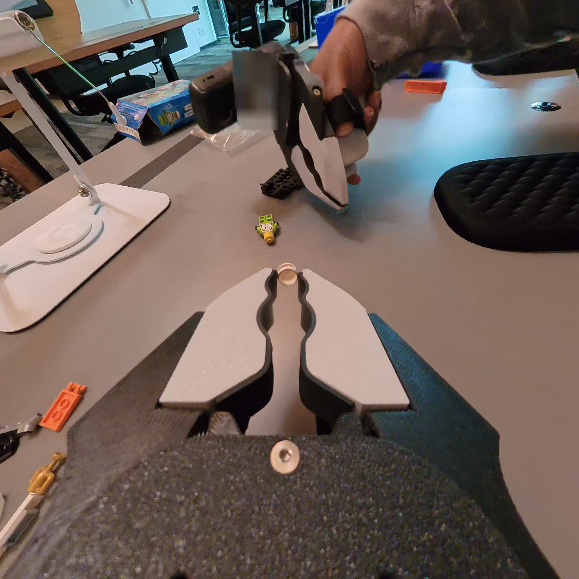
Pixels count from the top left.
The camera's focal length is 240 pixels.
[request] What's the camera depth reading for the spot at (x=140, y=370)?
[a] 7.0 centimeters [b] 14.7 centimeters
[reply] [a] 7.0 centimeters
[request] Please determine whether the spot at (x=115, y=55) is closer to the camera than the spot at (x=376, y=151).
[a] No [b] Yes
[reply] [a] No
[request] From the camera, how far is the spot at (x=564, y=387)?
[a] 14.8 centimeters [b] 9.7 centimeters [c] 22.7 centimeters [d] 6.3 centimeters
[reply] [a] 14.8 centimeters
